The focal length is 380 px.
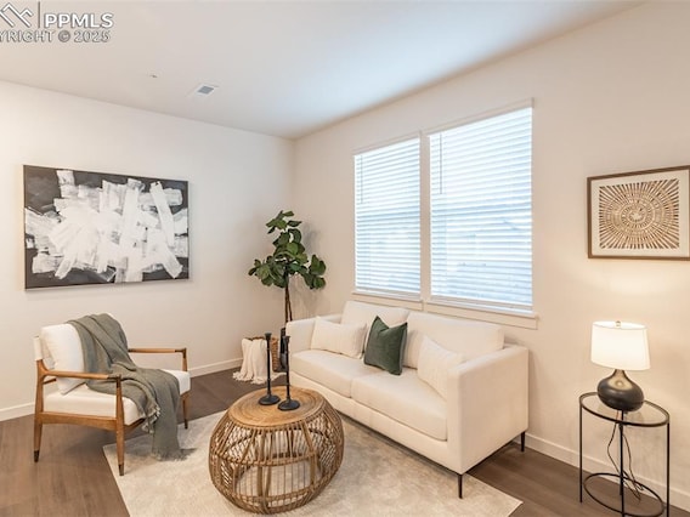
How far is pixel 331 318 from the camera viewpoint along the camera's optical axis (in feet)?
13.6

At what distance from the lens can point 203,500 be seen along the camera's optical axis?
7.49 ft

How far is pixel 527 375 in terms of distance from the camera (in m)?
2.83

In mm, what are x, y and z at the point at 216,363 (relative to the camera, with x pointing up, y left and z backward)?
(-1285, 1565, -4693)

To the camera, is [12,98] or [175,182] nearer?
[12,98]

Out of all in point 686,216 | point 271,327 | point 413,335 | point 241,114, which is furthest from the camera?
point 271,327

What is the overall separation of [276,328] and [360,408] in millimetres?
2535

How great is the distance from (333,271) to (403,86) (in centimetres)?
227

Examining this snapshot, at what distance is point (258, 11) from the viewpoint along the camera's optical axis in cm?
238

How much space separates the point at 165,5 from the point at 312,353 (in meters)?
2.91

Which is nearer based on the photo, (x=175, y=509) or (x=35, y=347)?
(x=175, y=509)

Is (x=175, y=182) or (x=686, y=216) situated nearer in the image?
(x=686, y=216)

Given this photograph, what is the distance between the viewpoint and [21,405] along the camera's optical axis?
138 inches

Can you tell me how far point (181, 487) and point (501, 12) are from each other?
3.58 metres

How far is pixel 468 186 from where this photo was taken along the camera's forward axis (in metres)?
3.24

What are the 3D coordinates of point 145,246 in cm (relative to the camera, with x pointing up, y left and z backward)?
(12, 214, -412)

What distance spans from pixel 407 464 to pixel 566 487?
3.24ft

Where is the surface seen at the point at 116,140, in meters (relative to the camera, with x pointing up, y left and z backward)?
(1.22, 2.35, -3.96)

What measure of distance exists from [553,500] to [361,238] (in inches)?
115

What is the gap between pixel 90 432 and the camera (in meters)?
3.18

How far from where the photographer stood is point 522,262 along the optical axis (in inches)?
114

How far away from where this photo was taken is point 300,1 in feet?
7.50

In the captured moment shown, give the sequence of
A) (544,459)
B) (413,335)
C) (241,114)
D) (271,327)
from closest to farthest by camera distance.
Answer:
(544,459), (413,335), (241,114), (271,327)
